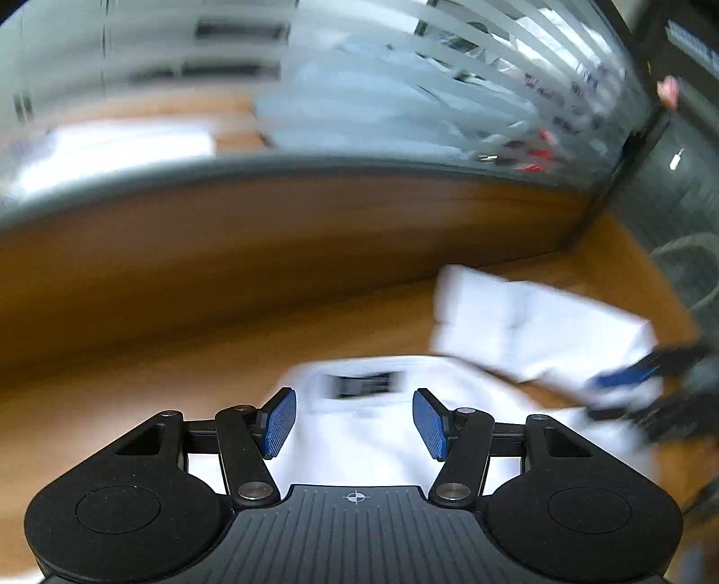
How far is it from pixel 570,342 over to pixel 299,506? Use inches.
14 in or so.

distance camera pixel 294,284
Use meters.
The camera is 0.25 m from pixel 294,284.

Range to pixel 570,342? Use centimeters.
Around 32 cm.

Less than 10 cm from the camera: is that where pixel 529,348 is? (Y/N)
N

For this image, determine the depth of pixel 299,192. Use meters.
The depth is 0.19 m.

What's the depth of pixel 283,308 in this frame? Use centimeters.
Somewhere near 27 cm.

